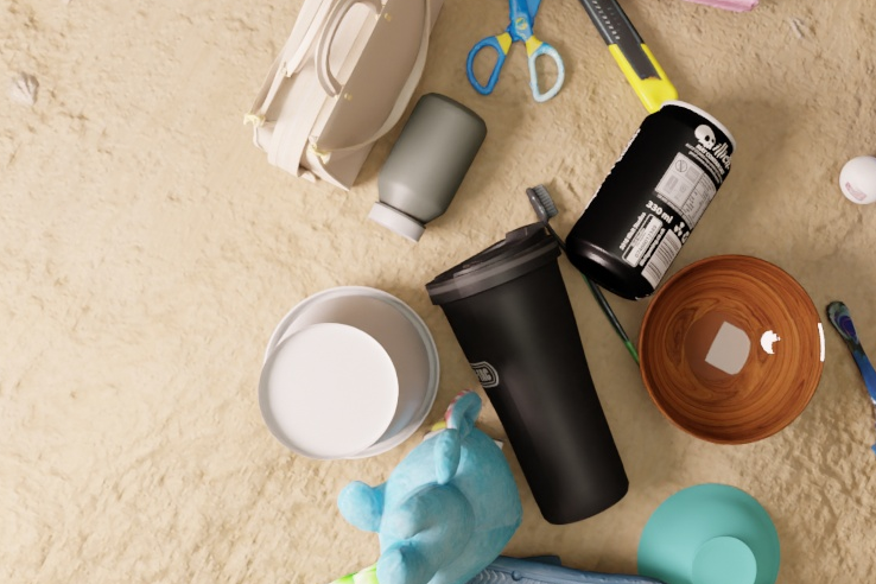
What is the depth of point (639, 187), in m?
0.814
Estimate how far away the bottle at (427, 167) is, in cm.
84.4
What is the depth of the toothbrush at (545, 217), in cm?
88.5
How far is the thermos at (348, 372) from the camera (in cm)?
75.3
